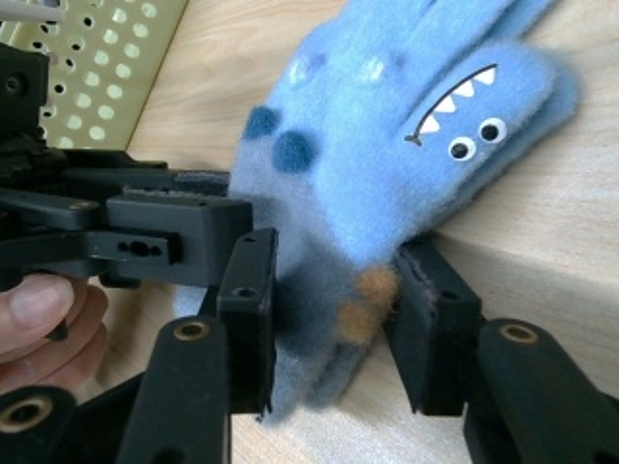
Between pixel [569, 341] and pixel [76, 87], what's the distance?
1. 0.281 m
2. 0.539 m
1. 0.281 m
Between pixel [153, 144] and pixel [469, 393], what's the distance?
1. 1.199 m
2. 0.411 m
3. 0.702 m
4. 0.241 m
4. 0.241 m
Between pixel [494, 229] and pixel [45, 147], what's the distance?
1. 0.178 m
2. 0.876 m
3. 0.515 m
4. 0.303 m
1. 0.178 m
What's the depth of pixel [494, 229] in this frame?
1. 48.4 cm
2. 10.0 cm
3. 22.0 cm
2. 10.0 cm
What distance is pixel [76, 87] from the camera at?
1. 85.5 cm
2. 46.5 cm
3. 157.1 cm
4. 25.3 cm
4. 25.3 cm
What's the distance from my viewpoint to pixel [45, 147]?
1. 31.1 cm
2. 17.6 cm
2. 17.6 cm
